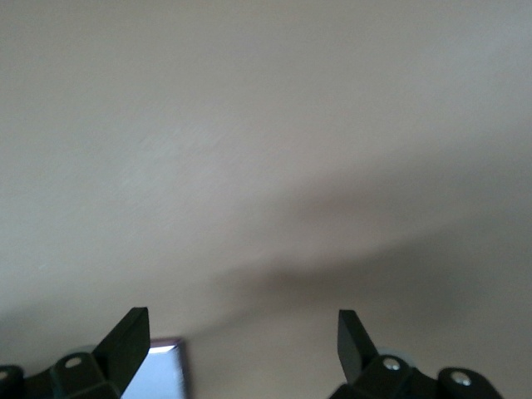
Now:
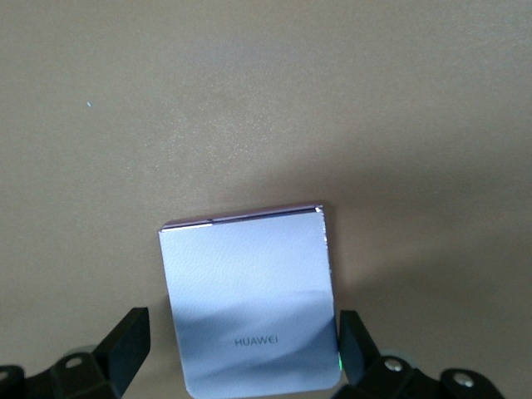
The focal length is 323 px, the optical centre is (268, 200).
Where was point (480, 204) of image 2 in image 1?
[273, 352]
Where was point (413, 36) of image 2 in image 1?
[238, 253]
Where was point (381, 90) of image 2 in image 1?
[219, 282]
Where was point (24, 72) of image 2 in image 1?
[3, 244]
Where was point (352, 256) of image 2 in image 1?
[200, 374]
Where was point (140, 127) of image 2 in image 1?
[76, 286]
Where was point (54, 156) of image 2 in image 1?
[19, 298]
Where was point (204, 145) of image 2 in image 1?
[114, 302]
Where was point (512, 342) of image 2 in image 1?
out of view
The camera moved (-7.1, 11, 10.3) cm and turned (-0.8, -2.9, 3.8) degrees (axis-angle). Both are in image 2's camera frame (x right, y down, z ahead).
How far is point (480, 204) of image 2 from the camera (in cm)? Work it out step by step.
Match in image 1: (273, 352)
Lens distortion: small
With the camera's turn undone = (273, 352) rotated by (0.8, 2.9, -3.8) degrees = (299, 346)
Disparity in x = 299 - 480 = -181 px
Pixels from centre = 299 - 268 = 31 px
Depth = (focal length · move right - pixels from centre · move ahead) / disparity = (323 · (-7.1) - 31 · 10.3) / (-181) = (-2293.3 - 319.3) / (-181) = -2612.6 / (-181) = 14.4 cm
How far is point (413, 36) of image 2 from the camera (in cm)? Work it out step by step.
Match in image 1: (238, 253)
Lens distortion: small
With the camera's turn undone = (238, 253) rotated by (0.8, 2.9, -3.8) degrees = (258, 250)
Disparity in y = 250 - 36 = 214 px
Pixels from centre = 250 - 200 = 50 px
Depth = (focal length · move down - pixels from centre · move ahead) / disparity = (323 · 11 - 50 · 10.3) / 214 = (3553 - 515) / 214 = 3038 / 214 = 14.2 cm
